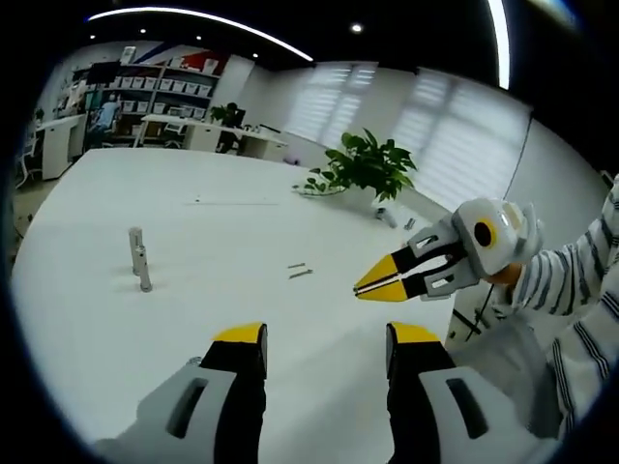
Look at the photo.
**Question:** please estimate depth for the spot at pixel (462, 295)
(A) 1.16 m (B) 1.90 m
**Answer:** B

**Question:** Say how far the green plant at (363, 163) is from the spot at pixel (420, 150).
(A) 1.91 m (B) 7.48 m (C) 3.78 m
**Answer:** A

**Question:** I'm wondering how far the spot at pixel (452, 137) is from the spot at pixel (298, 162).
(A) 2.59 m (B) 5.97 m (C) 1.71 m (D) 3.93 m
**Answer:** A

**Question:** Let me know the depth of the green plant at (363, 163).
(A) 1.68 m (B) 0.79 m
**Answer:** B

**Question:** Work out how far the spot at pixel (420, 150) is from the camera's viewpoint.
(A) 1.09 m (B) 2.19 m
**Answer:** B

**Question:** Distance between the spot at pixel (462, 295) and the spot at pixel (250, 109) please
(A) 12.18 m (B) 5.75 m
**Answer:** B

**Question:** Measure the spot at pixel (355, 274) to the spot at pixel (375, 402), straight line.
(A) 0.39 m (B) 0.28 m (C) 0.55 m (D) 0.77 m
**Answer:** B

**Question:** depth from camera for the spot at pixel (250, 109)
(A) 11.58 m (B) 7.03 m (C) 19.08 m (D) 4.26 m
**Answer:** D

